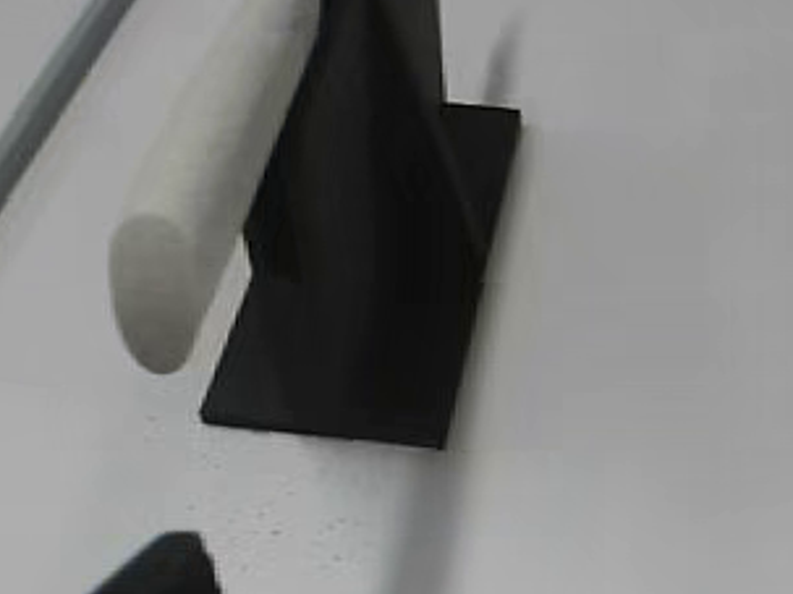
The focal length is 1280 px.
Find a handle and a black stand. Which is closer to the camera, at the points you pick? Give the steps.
Handle: pixel (200, 174), depth ≈ 26.3 cm
Black stand: pixel (367, 236), depth ≈ 38.7 cm
Compare the depths: 26.3 < 38.7
Closer: handle
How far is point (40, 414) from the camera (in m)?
0.41
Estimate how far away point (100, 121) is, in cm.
49.3
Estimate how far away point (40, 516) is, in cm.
38.2
